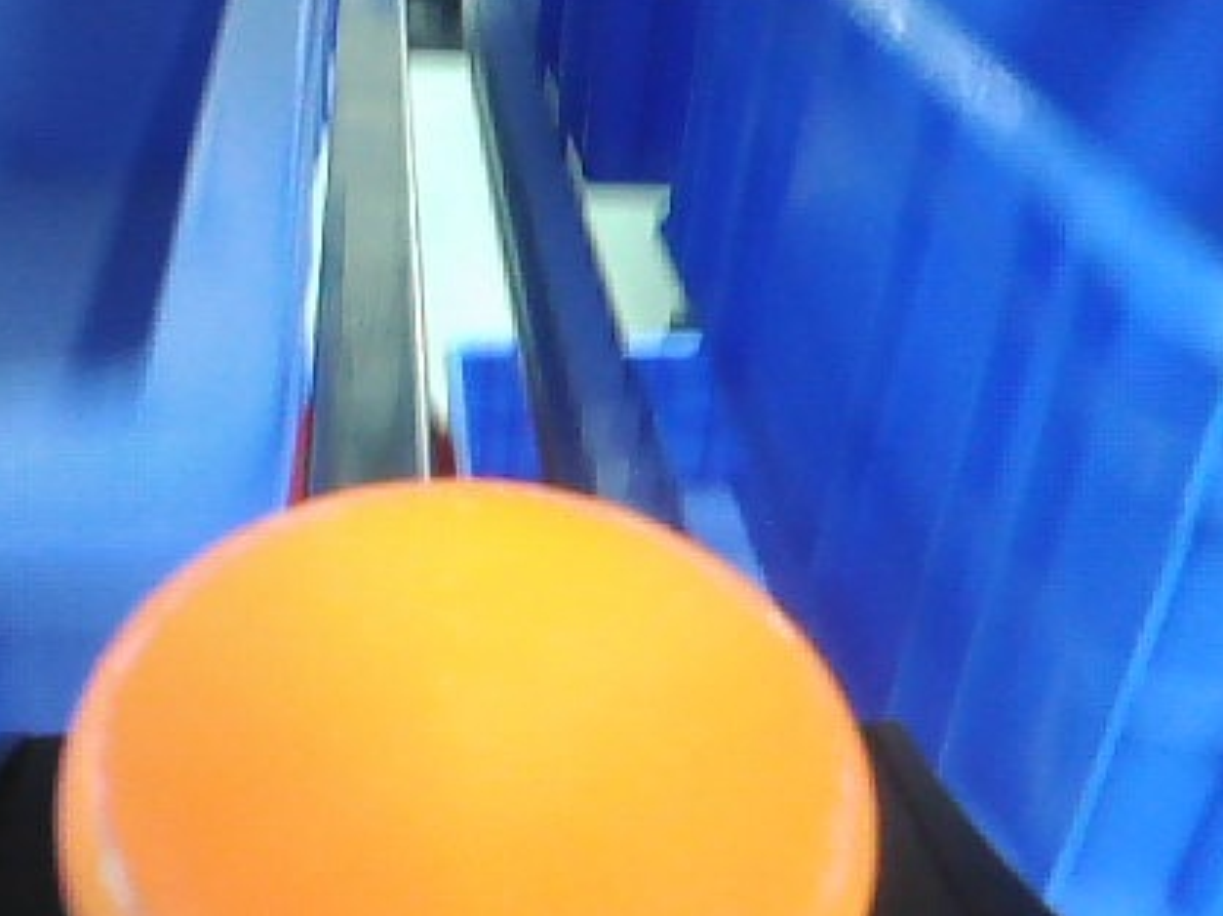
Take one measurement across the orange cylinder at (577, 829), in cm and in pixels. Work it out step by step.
Real span ≈ 4.4 cm
Endpoints: (59, 829), (873, 829)
Span in pixels = 873 − 59 = 814 px
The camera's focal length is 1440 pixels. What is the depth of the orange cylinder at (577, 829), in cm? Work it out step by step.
Distance = focal length × real span ÷ span in pixels = 1440 × 4.4 ÷ 814 = 7.8 cm
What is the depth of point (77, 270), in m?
0.517
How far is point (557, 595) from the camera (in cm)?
8.9
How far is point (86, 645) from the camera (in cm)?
16.5
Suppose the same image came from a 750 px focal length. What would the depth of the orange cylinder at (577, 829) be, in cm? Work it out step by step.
Distance = focal length × real span ÷ span in pixels = 750 × 4.4 ÷ 814 = 4.1 cm
